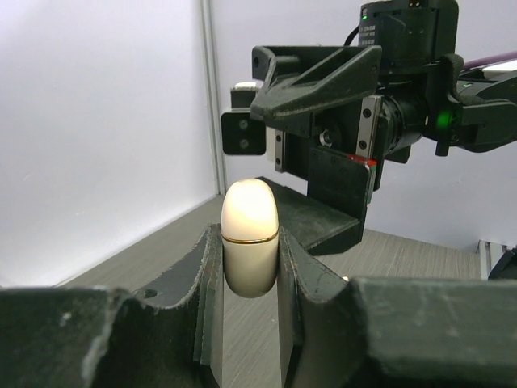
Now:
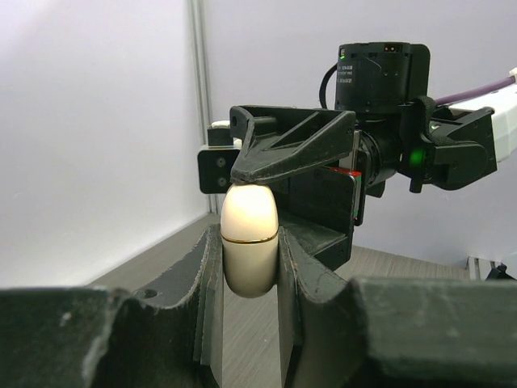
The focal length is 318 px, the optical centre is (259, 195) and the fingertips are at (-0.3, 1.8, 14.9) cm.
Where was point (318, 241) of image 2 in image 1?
[331, 225]
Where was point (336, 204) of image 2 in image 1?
[351, 190]
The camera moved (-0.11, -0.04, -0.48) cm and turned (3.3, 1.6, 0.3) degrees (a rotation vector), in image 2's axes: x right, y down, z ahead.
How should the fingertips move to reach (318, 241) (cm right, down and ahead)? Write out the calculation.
Match in image 1: (331, 225)
Lens distortion: small
Corrected for the turn = (331, 225) rotated by (-3.3, -1.6, -0.3) degrees = (322, 243)
Shift in x = 322 - 318 = 4 px, too small to triangulate
Estimated depth ≈ 18.5 cm
Right of the camera = (x - centre x) × depth / focal length = (318 - 259) × 18.5 / 318 = 3.4 cm
Down from the camera = (y - centre y) × depth / focal length = (241 - 195) × 18.5 / 318 = 2.7 cm
Offset = (right, down, depth) - fingertips = (3.4, 2.7, 18.5) - (-0.3, 1.8, 14.9) = (3.7, 0.9, 3.6) cm
If I closed now, would that point be between the fingertips? no
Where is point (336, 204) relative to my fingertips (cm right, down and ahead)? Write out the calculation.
Match in image 1: (351, 190)
Lens distortion: small
Corrected for the turn = (351, 190) rotated by (-3.3, -1.6, -0.3) degrees = (342, 208)
Shift in x = 342 - 336 = 6 px, too small to triangulate
Estimated depth ≈ 19.8 cm
Right of the camera = (x - centre x) × depth / focal length = (336 - 259) × 19.8 / 318 = 4.8 cm
Down from the camera = (y - centre y) × depth / focal length = (204 - 195) × 19.8 / 318 = 0.6 cm
Offset = (right, down, depth) - fingertips = (4.8, 0.6, 19.8) - (-0.3, 1.8, 14.9) = (5.1, -1.2, 4.9) cm
If I closed now, would that point be between the fingertips? no
